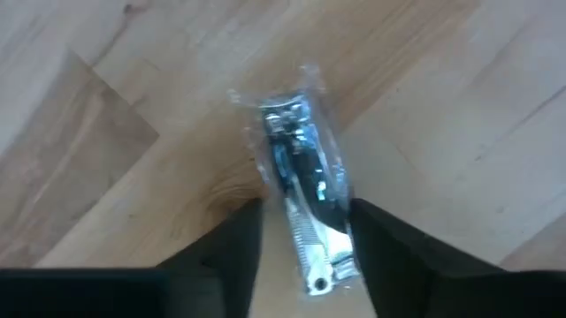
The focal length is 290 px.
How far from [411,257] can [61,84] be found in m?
0.116

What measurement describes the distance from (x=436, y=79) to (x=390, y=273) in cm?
6.8

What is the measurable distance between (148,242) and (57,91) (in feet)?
0.198

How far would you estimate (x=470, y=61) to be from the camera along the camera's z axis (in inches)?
3.85

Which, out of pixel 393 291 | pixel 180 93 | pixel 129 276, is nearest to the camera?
pixel 129 276

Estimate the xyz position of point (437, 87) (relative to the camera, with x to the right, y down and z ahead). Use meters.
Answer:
(0.053, -0.026, 0.099)

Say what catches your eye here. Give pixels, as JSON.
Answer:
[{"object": "clear wrapper", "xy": [301, 177]}]

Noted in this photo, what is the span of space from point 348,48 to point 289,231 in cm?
6.7

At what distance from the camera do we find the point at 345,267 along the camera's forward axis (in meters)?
0.104

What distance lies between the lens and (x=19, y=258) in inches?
4.19

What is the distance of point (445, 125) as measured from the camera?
103 millimetres

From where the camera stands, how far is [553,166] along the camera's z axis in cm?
10.8

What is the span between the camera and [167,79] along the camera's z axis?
9.5 cm

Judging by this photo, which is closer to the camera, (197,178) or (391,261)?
(391,261)

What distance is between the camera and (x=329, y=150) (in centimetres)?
9.8

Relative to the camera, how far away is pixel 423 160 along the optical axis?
10.5 centimetres

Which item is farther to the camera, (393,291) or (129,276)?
(393,291)

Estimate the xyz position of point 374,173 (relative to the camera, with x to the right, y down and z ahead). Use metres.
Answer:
(0.033, 0.004, 0.105)
